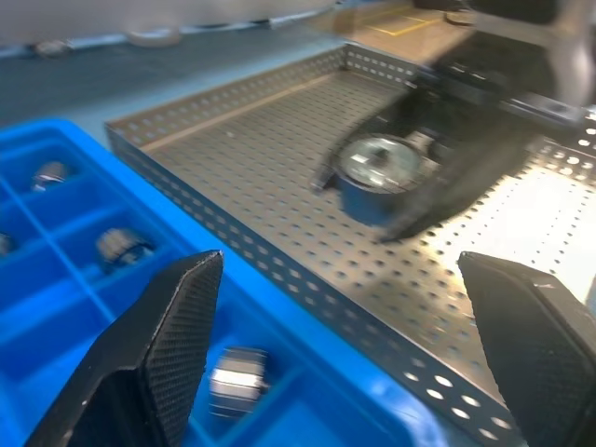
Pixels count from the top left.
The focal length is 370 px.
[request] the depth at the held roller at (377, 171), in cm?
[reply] 15.7 cm
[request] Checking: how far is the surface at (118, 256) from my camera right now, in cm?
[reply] 23.7 cm
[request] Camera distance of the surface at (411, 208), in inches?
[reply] 6.0 in
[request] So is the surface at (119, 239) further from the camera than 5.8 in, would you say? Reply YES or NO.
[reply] YES
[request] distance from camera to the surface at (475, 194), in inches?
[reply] 6.3 in
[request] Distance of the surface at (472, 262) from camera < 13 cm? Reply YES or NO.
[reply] YES
